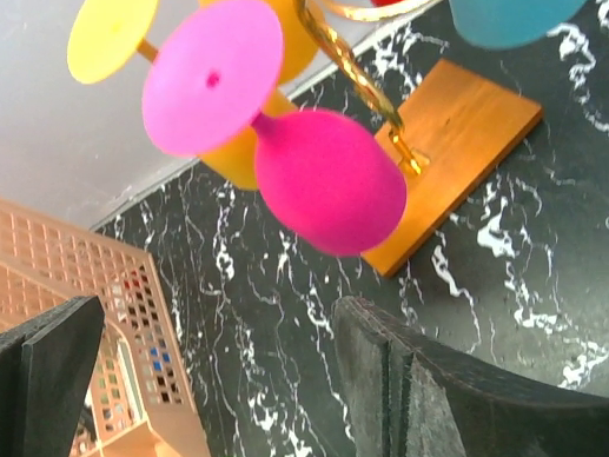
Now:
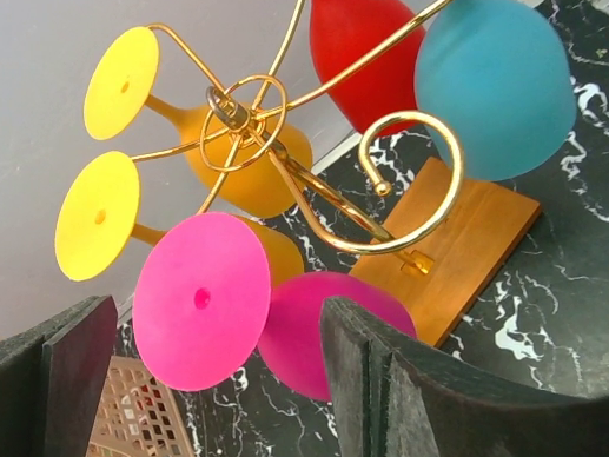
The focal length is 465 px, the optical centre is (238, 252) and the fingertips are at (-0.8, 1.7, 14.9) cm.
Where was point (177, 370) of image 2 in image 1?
[183, 143]
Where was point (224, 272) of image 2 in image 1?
[236, 59]
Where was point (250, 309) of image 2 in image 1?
[256, 87]
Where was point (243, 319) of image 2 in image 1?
[248, 97]
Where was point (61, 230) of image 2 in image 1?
[76, 35]
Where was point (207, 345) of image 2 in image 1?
[213, 116]
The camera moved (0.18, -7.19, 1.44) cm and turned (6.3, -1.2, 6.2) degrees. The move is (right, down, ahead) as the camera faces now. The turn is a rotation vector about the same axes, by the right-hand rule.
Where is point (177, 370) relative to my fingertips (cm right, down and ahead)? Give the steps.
In image 1: (183, 143)
Lens distortion: small
Without the rotation = (183, 143) rotated by (-6.3, 1.2, -6.2) degrees = (185, 202)
Parallax in y = 202 - 370 = -168 px
Pixels from centre = 202 - 252 = -50 px
Depth = (focal length * move down - pixels from centre * move ahead) / parallax = (465 * (-7.19) - (-50) * 1.44) / (-168) = (-3343.35 - (-72)) / (-168) = -3271.35 / (-168) = 19.5 cm
Right of the camera = (x - centre x) * depth / focal length = (177 - 238) * 19.5 / 465 = -2.6 cm
Down from the camera = (y - centre y) * depth / focal length = (370 - 252) * 19.5 / 465 = 4.9 cm
Offset = (right, down, depth) - fingertips = (-2.6, 4.9, 19.5) - (-0.8, 1.7, 14.9) = (-1.8, 3.2, 4.6) cm
Would the fingertips close on that exact spot? no
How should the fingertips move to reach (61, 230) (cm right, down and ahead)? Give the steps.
In image 1: (76, 35)
Lens distortion: small
Without the rotation = (76, 35) rotated by (-6.3, 1.2, -6.2) degrees = (75, 113)
Parallax in y = 113 - 230 = -117 px
Pixels from centre = 113 - 252 = -139 px
Depth = (focal length * move down - pixels from centre * move ahead) / parallax = (465 * (-7.19) - (-139) * 1.44) / (-117) = (-3343.35 - (-200.16)) / (-117) = -3143.19 / (-117) = 26.9 cm
Right of the camera = (x - centre x) * depth / focal length = (61 - 238) * 26.9 / 465 = -10.2 cm
Down from the camera = (y - centre y) * depth / focal length = (230 - 252) * 26.9 / 465 = -1.3 cm
Offset = (right, down, depth) - fingertips = (-10.2, -1.3, 26.9) - (-0.8, 1.7, 14.9) = (-9.4, -3.0, 12.0) cm
Would the fingertips close on that exact spot? no
